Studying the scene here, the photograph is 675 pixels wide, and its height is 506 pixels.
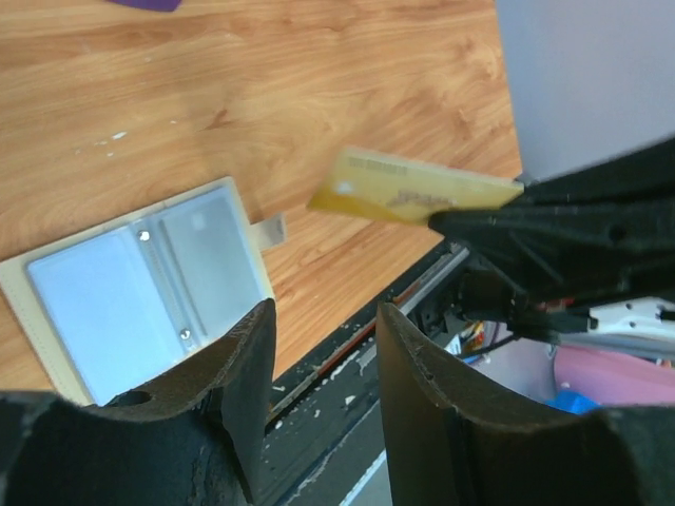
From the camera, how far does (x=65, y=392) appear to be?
0.255 meters

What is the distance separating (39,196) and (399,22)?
391mm

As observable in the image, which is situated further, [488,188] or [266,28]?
[266,28]

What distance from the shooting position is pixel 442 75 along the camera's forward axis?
54.5 centimetres

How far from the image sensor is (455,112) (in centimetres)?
56.9

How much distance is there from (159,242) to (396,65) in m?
0.320

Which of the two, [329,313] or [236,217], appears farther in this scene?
[329,313]

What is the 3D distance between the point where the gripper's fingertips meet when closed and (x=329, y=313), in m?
0.266

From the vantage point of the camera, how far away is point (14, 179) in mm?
238

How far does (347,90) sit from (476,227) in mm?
255

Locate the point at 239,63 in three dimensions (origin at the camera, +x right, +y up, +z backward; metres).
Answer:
(-0.073, 0.141, -0.339)

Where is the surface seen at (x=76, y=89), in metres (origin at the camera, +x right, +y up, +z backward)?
(-0.150, 0.094, -0.259)

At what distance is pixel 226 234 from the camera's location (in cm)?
32.3

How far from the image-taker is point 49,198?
24.9cm

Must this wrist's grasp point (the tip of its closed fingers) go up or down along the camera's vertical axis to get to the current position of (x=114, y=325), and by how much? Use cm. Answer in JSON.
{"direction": "down", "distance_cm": 2.4}

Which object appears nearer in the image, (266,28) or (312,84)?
(266,28)

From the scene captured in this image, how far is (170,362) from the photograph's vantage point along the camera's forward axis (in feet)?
0.969

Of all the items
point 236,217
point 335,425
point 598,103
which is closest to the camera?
point 236,217

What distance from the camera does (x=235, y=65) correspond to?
336 millimetres

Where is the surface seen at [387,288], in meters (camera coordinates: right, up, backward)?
(0.052, -0.037, -0.475)

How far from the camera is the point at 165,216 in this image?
0.288 m

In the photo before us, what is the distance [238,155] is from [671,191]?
0.264 meters

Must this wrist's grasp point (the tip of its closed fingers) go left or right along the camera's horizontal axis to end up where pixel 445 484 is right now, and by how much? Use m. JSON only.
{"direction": "right", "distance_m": 0.019}

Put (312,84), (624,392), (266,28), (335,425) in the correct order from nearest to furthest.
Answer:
(266,28)
(312,84)
(335,425)
(624,392)

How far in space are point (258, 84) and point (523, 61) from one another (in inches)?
19.84

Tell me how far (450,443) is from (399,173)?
14.7 cm

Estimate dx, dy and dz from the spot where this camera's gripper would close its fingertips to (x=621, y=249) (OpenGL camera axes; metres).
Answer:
(0.133, 0.021, -0.058)
